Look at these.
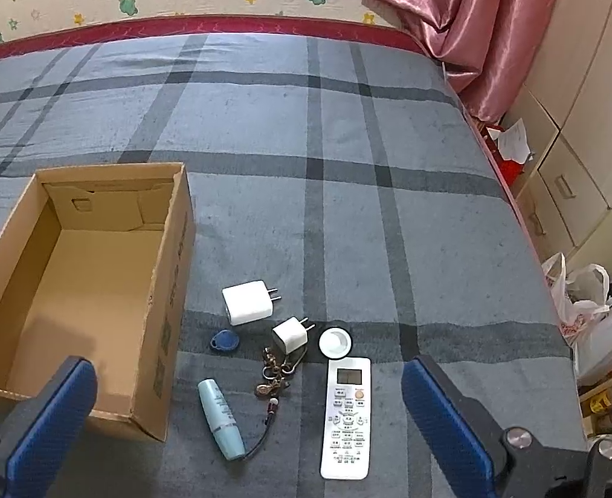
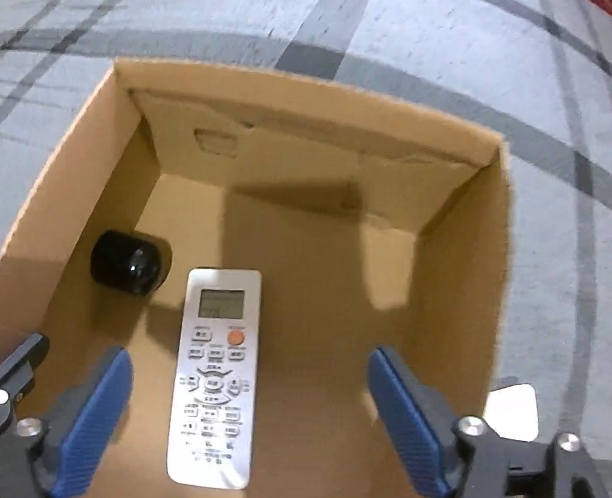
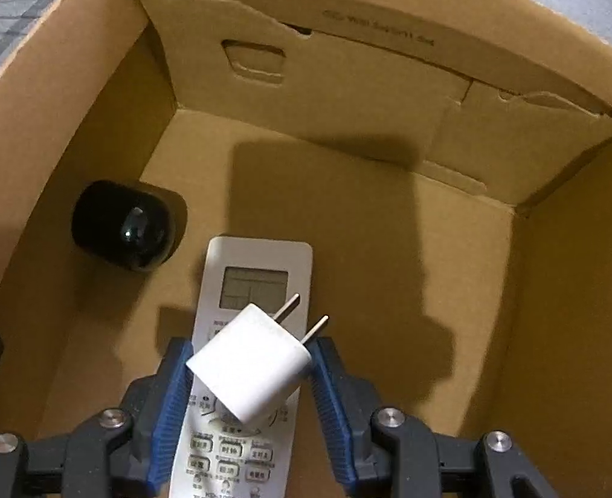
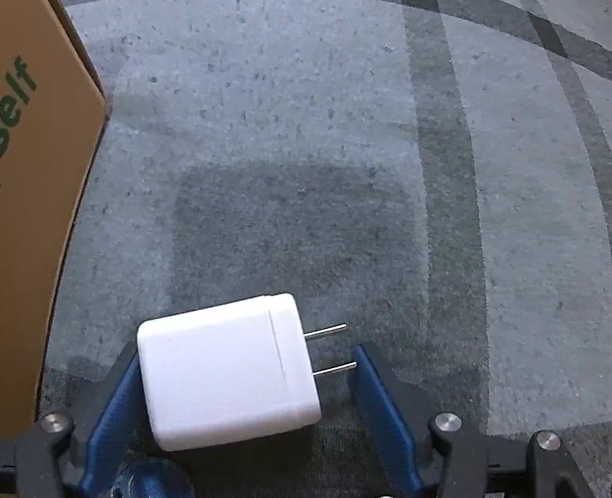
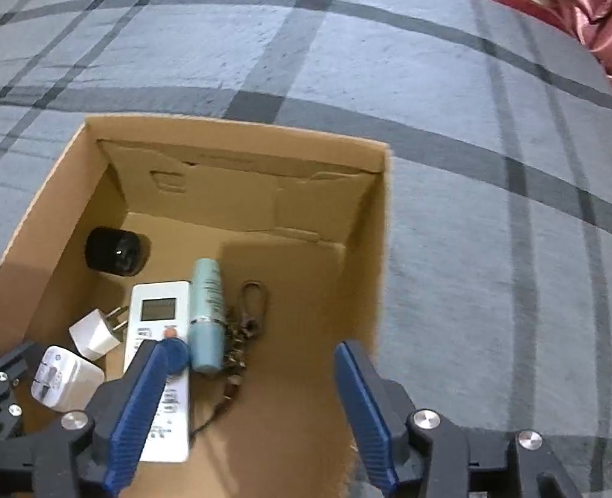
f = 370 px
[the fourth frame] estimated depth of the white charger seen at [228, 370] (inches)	4
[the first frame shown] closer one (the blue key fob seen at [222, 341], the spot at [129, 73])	blue key fob seen at [222, 341]
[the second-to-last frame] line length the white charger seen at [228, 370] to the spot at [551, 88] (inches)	10
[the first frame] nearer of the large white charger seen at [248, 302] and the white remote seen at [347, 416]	white remote
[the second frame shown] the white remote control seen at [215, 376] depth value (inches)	8
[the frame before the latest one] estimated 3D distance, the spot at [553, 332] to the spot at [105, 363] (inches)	7
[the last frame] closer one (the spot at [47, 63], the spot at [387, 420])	spot at [387, 420]
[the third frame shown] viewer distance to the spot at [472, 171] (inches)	7
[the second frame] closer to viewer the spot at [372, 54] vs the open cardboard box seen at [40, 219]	open cardboard box seen at [40, 219]
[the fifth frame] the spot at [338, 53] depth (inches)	18
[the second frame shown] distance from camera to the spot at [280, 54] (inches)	13
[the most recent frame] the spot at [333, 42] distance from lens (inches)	19
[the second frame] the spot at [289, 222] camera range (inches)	10
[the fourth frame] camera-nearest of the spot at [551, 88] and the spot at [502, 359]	spot at [502, 359]
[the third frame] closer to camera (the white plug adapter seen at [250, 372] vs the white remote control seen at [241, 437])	white plug adapter
